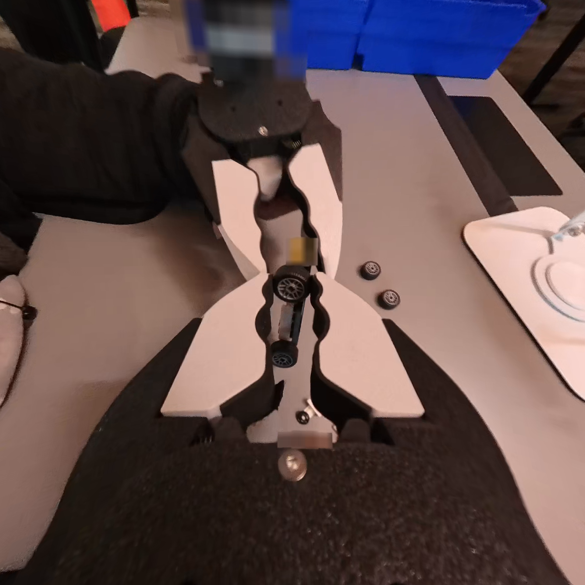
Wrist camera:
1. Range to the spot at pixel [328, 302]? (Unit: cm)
10.4 centimetres
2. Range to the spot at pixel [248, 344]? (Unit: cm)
8.3 centimetres
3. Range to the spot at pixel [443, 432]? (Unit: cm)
5.9 centimetres
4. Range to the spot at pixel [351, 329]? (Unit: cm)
8.9 centimetres
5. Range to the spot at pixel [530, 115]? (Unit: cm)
45.0 centimetres
